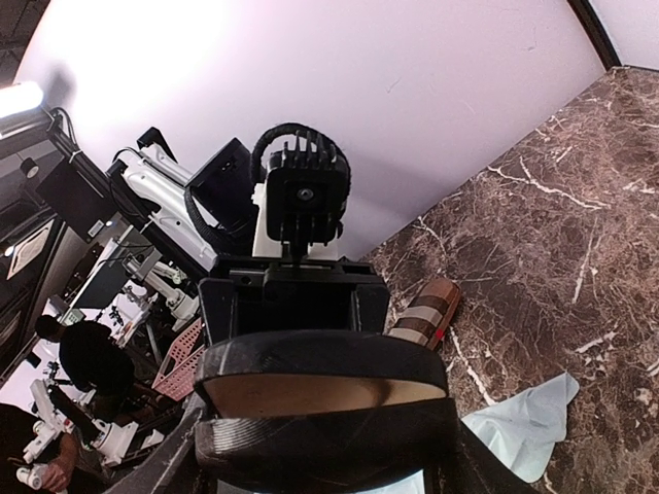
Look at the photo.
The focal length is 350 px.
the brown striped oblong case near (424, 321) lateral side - Right
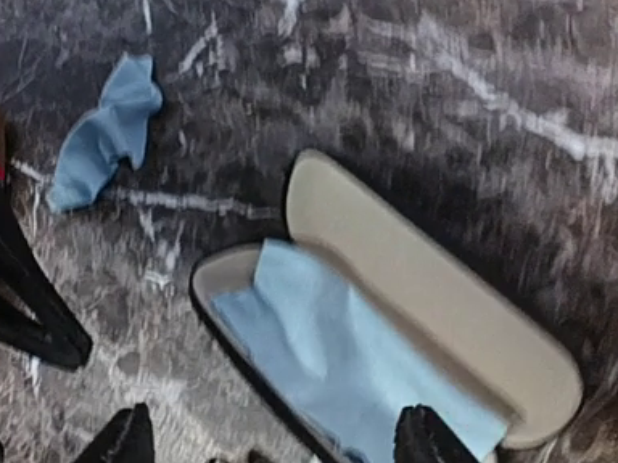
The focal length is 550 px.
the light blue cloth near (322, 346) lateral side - Right
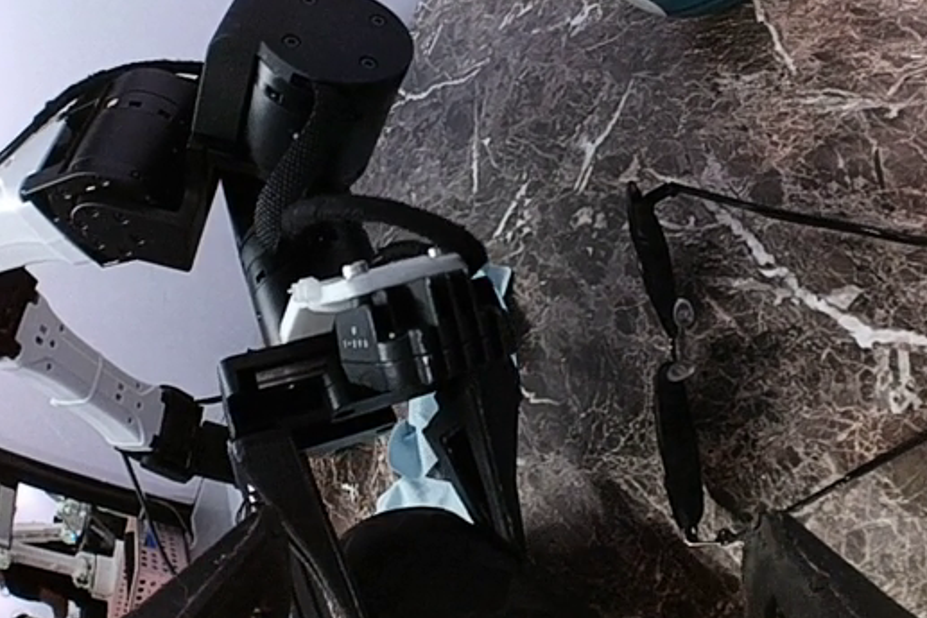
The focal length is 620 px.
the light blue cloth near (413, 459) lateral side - Left
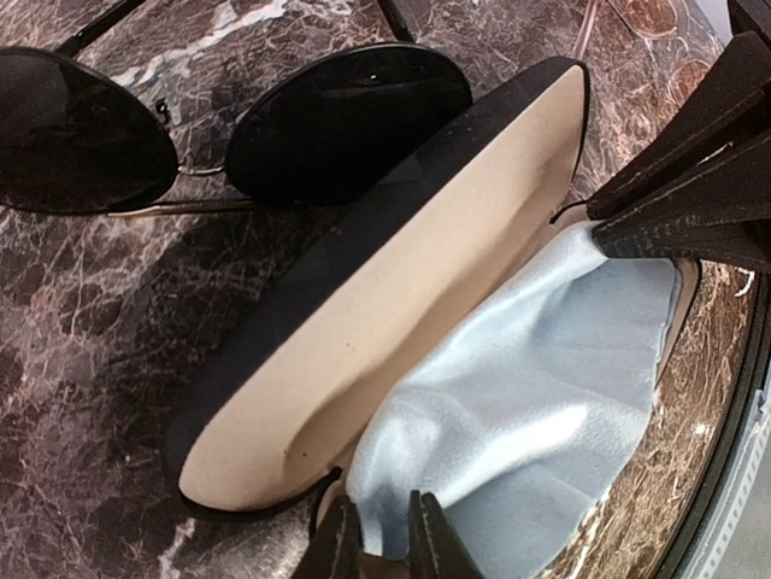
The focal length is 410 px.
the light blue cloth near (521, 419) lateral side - Right
